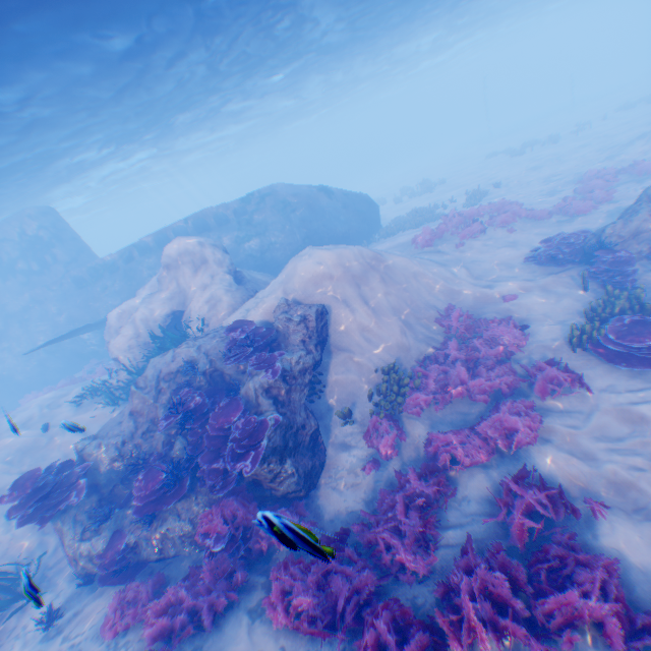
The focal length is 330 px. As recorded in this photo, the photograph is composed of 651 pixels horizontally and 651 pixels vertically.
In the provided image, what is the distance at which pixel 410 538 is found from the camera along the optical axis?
19.0 feet

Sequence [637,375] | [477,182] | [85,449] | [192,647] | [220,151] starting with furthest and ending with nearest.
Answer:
[220,151], [477,182], [85,449], [637,375], [192,647]

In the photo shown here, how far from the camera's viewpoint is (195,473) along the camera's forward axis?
801cm

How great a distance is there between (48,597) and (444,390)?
11560mm

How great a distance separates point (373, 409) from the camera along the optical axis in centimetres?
937

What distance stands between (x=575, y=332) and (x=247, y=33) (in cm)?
1808

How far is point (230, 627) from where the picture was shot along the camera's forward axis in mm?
5594

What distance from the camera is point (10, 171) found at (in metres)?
19.3

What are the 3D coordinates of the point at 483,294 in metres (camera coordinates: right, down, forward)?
(5.96, -1.17, 12.26)

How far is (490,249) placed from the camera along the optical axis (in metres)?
14.9

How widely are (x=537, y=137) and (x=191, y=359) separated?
43459 millimetres

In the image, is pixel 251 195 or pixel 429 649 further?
pixel 251 195

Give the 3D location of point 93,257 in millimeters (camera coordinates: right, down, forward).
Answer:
(-17249, -5020, 24156)

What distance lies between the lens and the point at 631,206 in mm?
11977

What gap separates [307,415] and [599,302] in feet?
29.4

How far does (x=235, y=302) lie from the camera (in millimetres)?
13008

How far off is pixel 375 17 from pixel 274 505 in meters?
26.4

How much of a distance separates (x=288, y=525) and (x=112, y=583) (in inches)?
318

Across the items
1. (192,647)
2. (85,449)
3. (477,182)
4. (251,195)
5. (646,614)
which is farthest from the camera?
(477,182)

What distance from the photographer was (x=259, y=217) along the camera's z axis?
20.7 meters

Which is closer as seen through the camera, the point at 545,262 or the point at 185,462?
the point at 185,462

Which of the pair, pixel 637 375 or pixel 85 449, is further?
pixel 85 449

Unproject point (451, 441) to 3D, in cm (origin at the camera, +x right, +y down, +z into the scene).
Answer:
(290, 268, 750)
